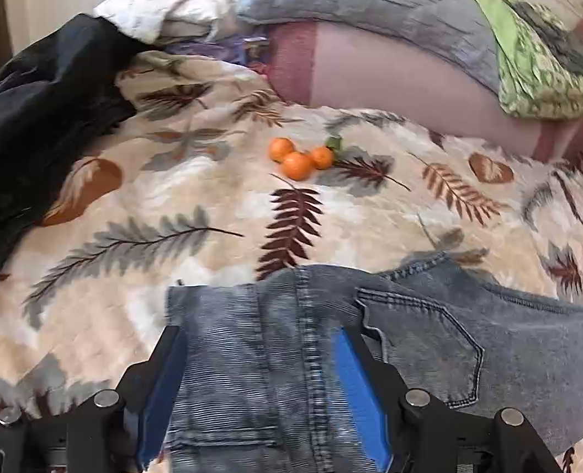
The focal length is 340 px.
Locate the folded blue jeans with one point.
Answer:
(316,375)

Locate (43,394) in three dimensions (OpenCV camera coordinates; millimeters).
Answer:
(-187, 121, 186)

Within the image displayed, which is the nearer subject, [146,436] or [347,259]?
[146,436]

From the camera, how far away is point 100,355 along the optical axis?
224 mm

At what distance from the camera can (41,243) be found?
287mm

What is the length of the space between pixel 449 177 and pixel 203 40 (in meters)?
0.55

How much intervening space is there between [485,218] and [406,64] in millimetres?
392

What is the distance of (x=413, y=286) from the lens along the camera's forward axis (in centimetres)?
31.3

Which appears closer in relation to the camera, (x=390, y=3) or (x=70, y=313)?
(x=70, y=313)

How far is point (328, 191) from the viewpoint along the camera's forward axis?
1.429 feet

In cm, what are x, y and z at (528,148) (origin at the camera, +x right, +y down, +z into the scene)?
(63.9, -23.7, 72.5)

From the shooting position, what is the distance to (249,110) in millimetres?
566

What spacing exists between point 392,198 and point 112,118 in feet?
1.39

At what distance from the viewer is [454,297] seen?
315mm

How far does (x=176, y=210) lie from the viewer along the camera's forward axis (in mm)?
346

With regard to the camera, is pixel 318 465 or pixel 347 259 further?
pixel 347 259

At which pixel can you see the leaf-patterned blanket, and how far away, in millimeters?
[172, 220], 339 millimeters

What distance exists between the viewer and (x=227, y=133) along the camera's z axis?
47.7 cm

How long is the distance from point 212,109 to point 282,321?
0.40 m
